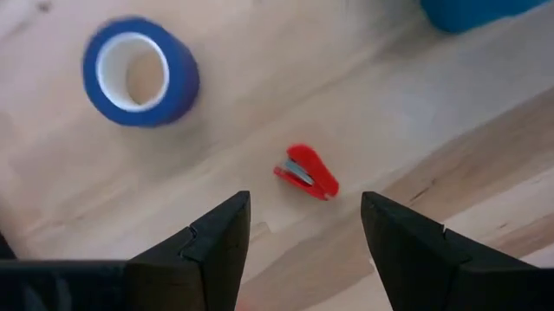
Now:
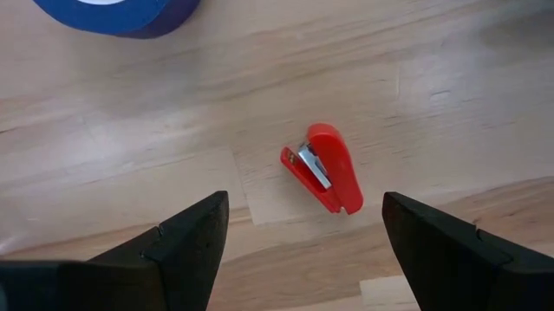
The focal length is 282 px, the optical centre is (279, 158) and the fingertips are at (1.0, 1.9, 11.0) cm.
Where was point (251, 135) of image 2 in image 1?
[251, 165]
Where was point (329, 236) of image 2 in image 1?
[330, 226]
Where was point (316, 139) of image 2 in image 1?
[293, 151]
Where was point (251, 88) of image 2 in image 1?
[243, 134]
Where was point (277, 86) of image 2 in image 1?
[259, 128]
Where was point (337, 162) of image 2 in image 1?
[311, 162]
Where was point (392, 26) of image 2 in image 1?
[320, 70]
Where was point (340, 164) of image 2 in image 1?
[313, 162]
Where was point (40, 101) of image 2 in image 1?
[110, 184]
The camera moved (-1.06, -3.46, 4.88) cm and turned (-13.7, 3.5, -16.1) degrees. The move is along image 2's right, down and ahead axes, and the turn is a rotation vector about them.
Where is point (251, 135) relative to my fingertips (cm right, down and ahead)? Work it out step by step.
In image 1: (251, 165)
Lens distortion: small
Corrected for the turn = (251, 165) rotated by (13.7, -3.5, 16.1) degrees = (241, 86)
Parallax in y = 86 − 135 = -49 px
Pixels from centre = 86 − 158 = -72 px
Depth = (focal length × move down − pixels from centre × move ahead) ÷ parallax = (282 × (-3.46) − (-72) × 4.88) ÷ (-49) = (-975.72 − (-351.36)) ÷ (-49) = -624.36 ÷ (-49) = 12.7 cm
Right of the camera = (x − centre x) × depth ÷ focal length = (251 − 279) × 12.7 ÷ 282 = -1.3 cm
Down from the camera = (y − centre y) × depth ÷ focal length = (135 − 158) × 12.7 ÷ 282 = -1.0 cm
Offset = (right, down, depth) − fingertips = (-1.3, -1.0, 12.7) − (1.0, 1.9, 11.0) = (-2.3, -2.9, 1.7) cm
Would closing now pinch that exact spot? no
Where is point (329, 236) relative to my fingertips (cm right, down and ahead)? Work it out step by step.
In image 1: (330, 226)
Lens distortion: small
Corrected for the turn = (330, 226) rotated by (13.7, -3.5, 16.1) degrees = (300, 166)
Parallax in y = 166 − 236 = -70 px
Pixels from centre = 166 − 158 = 8 px
Depth = (focal length × move down − pixels from centre × move ahead) ÷ parallax = (282 × (-3.46) − 8 × 4.88) ÷ (-70) = (-975.72 − 39.04) ÷ (-70) = -1014.76 ÷ (-70) = 14.5 cm
Right of the camera = (x − centre x) × depth ÷ focal length = (329 − 279) × 14.5 ÷ 282 = 2.6 cm
Down from the camera = (y − centre y) × depth ÷ focal length = (236 − 158) × 14.5 ÷ 282 = 4.0 cm
Offset = (right, down, depth) − fingertips = (2.6, 4.0, 14.5) − (1.0, 1.9, 11.0) = (1.6, 2.1, 3.5) cm
Would closing now pinch that exact spot? no
